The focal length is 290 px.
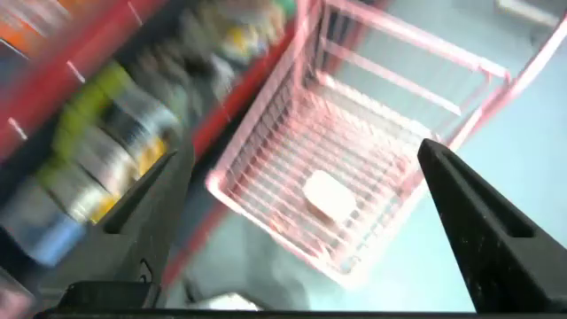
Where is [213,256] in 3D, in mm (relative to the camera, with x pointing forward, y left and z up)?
(1200, 274, -391)

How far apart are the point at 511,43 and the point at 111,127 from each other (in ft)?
5.719

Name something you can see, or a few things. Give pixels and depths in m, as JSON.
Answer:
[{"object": "white package", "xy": [330, 197], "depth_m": 0.593}]

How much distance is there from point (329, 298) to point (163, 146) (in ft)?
2.718

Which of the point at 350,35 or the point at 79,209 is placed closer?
the point at 79,209

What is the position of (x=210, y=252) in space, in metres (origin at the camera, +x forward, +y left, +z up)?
(1.205, 0.290, -0.378)

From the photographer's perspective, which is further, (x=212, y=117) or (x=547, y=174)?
(x=547, y=174)

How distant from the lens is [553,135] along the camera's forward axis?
3.903 ft

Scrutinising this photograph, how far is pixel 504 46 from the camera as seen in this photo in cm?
139.7

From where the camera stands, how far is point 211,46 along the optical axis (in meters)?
0.871

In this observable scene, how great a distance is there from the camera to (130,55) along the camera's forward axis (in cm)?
84.8

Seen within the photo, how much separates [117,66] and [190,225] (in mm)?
624

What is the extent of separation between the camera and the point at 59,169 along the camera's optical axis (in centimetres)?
80.5

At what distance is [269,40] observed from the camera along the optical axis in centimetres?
88.7

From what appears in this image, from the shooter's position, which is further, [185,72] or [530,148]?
[530,148]

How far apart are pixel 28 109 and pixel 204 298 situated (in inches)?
38.30

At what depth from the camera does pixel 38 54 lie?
412 millimetres

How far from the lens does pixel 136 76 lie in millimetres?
817
